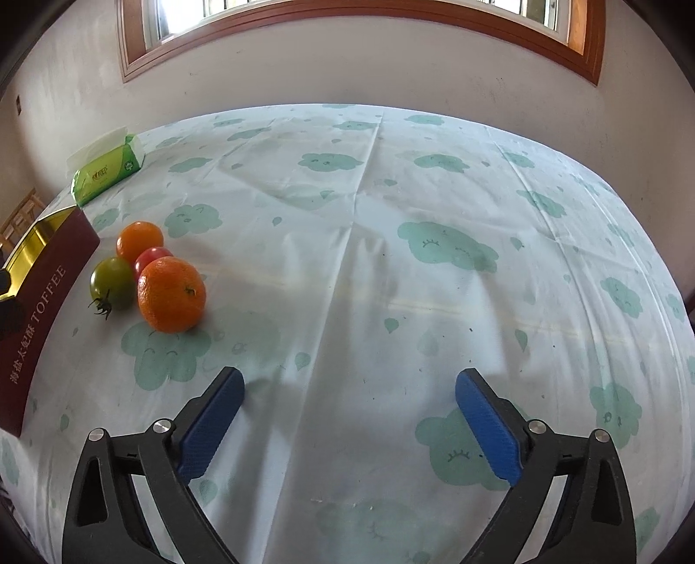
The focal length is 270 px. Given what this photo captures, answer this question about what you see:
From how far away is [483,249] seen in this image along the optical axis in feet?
0.55

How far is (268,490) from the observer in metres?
0.08

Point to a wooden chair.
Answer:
(19, 216)

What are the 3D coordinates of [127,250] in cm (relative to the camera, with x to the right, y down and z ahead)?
(-15.6, -3.0, 13.9)

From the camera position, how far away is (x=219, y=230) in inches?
7.11

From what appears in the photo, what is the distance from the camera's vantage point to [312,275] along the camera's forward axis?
152 mm

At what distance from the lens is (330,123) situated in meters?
0.33

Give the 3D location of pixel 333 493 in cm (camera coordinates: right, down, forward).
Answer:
(-0.6, 7.9, 8.5)

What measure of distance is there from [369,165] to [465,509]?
0.27m

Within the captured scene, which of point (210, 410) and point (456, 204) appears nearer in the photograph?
point (210, 410)

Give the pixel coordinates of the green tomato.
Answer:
(112, 282)

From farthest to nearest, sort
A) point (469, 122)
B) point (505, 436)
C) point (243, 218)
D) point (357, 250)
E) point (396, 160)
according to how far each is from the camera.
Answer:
point (469, 122), point (396, 160), point (243, 218), point (357, 250), point (505, 436)

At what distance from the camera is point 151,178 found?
0.846 ft

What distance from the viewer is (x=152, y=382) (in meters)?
0.11

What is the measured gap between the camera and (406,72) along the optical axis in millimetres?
476

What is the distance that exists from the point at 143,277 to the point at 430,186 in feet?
0.74

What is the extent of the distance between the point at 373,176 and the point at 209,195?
0.502 feet

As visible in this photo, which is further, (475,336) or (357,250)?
(357,250)

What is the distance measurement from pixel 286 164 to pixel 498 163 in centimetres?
25.3
